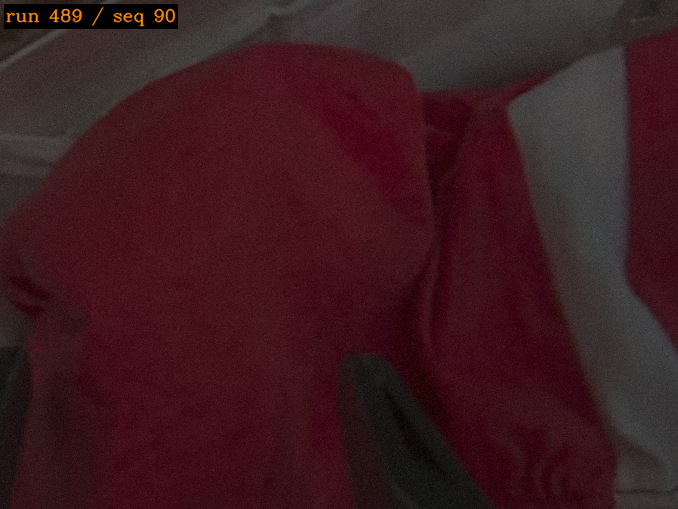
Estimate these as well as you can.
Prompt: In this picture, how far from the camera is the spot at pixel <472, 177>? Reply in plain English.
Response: It's roughly 182 millimeters from the lens.

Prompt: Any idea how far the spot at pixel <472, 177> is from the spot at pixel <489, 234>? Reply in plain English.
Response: approx 14 millimeters

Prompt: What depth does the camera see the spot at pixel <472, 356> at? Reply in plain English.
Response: That's 160 millimeters.

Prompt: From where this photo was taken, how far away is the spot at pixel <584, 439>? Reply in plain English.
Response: That's 153 millimeters.

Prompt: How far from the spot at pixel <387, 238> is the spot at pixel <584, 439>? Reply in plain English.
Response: approx 52 millimeters

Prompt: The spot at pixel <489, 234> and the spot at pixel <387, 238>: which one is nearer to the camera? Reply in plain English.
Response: The spot at pixel <387, 238> is nearer.

